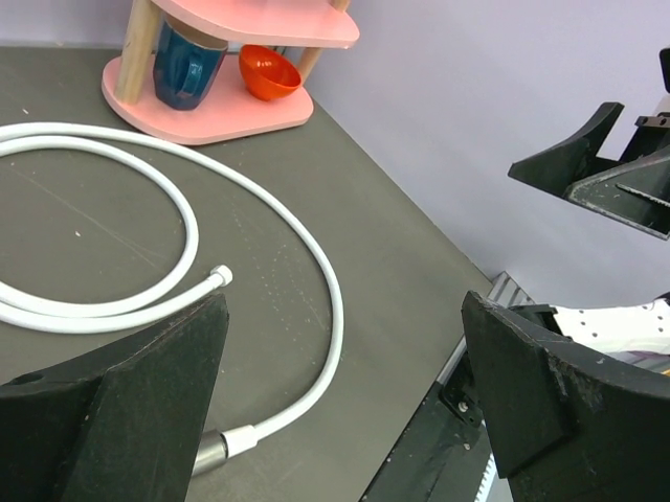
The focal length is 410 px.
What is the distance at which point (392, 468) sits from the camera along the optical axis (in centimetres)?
45.8

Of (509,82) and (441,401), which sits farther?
(509,82)

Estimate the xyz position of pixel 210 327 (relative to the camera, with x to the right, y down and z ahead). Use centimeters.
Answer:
(-4.2, 2.5, 13.3)

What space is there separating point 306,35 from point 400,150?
36.6 centimetres

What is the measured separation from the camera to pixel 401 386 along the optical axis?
53.9cm

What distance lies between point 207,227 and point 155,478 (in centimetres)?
45.3

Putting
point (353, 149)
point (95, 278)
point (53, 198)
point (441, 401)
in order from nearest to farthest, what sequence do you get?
1. point (95, 278)
2. point (53, 198)
3. point (441, 401)
4. point (353, 149)

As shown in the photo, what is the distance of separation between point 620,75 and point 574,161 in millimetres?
372

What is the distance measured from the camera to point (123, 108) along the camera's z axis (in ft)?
1.740

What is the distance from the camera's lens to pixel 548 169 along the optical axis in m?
0.392

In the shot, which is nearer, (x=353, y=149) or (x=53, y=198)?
(x=53, y=198)

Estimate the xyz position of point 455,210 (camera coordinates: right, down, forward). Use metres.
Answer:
(0.242, -0.086, 0.855)

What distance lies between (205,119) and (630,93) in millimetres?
658

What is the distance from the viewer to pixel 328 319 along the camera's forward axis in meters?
0.541

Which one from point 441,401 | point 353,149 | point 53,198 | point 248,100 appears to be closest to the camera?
point 53,198

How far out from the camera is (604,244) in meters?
0.731

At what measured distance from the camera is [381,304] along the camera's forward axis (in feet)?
2.004

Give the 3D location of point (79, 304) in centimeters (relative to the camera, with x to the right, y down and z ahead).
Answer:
(-23.9, 4.9, 37.1)

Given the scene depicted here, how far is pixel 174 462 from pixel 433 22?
2.727 feet

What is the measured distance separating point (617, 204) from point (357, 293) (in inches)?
14.19

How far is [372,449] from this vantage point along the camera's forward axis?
46.2cm

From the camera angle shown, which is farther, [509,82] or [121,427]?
[509,82]

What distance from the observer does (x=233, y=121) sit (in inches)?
25.23
